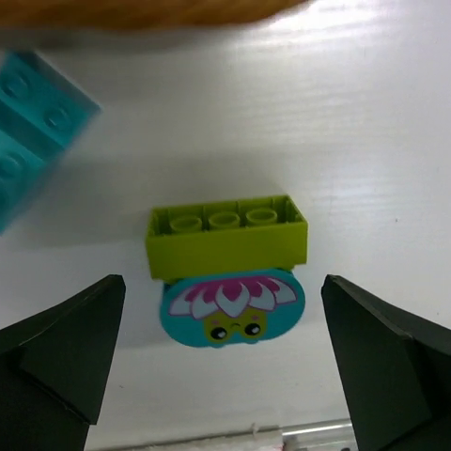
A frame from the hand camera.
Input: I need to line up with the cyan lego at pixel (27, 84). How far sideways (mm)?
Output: Around 65 millimetres left.
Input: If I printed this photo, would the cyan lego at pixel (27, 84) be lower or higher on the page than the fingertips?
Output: The cyan lego at pixel (27, 84) is higher in the photo.
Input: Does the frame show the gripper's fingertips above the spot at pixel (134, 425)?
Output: Yes.
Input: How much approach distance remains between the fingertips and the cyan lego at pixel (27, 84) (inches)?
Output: 1.5 inches from the fingertips.
